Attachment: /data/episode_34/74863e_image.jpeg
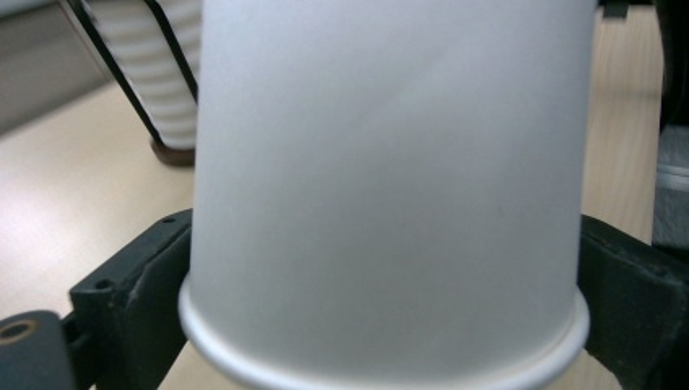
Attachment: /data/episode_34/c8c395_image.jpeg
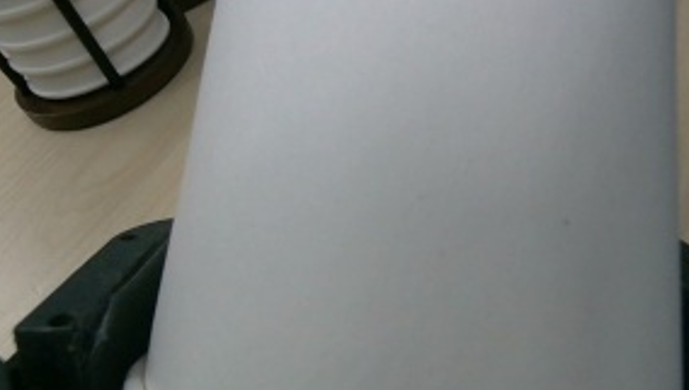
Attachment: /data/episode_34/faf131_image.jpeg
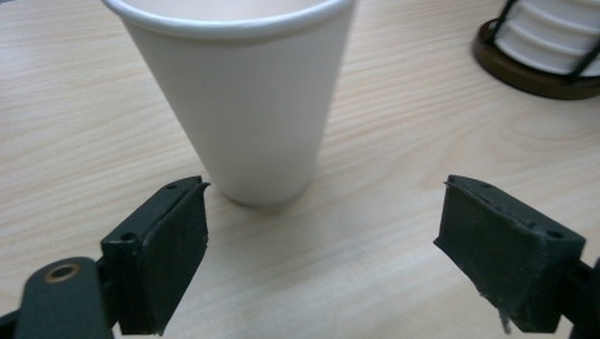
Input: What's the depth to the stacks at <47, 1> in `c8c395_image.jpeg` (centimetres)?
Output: Approx. 23.4 centimeters
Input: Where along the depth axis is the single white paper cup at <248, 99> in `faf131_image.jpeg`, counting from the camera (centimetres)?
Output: Approx. 9.6 centimeters
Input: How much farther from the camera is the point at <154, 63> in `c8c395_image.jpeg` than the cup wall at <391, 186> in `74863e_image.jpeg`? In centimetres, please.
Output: 22.7 centimeters
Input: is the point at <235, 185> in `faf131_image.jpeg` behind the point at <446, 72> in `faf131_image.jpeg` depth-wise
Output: No
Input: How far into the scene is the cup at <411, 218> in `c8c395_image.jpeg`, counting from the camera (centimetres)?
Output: Approx. 5.1 centimeters
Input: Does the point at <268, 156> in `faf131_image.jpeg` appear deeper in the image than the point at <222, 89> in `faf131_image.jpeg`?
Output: Yes
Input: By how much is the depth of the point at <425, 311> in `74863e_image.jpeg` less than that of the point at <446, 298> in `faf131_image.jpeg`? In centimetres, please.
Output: 8.4 centimeters
